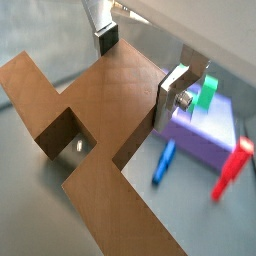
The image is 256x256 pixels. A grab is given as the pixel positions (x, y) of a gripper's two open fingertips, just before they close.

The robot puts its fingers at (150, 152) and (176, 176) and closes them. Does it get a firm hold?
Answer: Yes

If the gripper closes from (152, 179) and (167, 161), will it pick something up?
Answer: No

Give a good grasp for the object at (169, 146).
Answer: [[153, 157], [173, 171]]

